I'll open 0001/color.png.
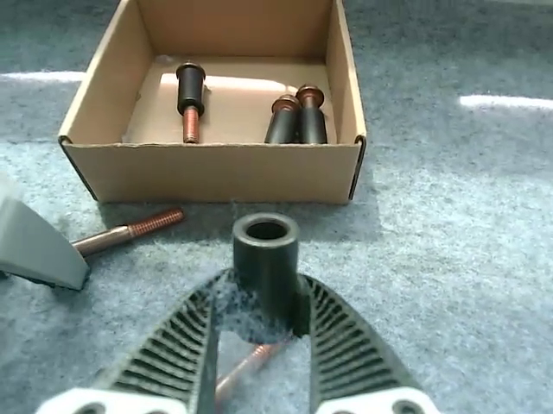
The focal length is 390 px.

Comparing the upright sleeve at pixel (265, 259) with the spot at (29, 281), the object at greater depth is the spot at (29, 281).
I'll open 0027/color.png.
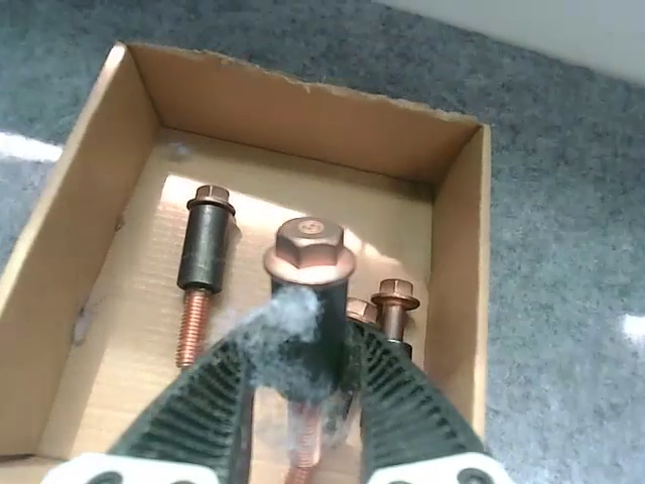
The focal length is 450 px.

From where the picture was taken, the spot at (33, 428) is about 0.16 m away.
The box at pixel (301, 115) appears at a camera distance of 0.20 m.
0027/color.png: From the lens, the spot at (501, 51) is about 0.28 m away.
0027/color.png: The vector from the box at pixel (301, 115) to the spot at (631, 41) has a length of 0.21 m.
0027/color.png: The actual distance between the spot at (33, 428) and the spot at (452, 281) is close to 0.16 m.
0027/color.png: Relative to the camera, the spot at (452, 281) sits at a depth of 0.18 m.
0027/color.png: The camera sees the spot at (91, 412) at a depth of 0.17 m.
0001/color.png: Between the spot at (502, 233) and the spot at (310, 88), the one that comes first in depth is the spot at (502, 233).
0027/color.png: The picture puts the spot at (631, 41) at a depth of 0.27 m.
